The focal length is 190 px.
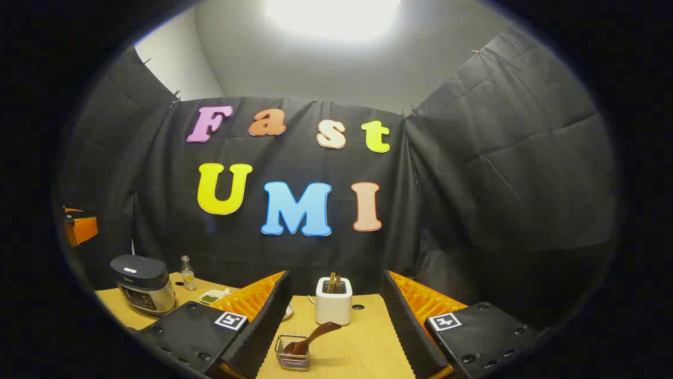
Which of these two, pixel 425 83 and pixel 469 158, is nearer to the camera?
pixel 469 158

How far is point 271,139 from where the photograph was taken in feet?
3.36

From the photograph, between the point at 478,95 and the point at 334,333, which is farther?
the point at 478,95

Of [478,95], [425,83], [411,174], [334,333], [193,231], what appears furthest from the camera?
[425,83]

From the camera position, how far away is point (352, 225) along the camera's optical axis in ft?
3.18

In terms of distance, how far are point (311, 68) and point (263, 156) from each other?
206.3 centimetres

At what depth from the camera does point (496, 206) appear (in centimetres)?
52.6

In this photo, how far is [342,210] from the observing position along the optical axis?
0.99 meters

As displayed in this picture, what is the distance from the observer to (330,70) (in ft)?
7.04

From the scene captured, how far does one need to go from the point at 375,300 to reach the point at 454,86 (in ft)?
4.42

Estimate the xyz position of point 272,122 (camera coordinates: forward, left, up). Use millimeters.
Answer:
(1059, 405, 479)

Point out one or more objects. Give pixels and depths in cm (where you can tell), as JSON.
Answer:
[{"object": "white square chopstick holder", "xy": [334, 302], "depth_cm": 48.7}, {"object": "small wire basket", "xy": [292, 354]}]

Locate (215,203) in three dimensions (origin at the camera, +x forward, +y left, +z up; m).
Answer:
(0.846, 0.648, -0.081)

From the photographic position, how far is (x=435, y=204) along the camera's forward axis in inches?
36.84

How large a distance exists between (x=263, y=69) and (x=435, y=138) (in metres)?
2.56

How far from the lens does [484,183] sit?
0.60 m

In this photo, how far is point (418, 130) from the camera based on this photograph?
3.841 feet

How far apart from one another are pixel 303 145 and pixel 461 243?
103.3 cm
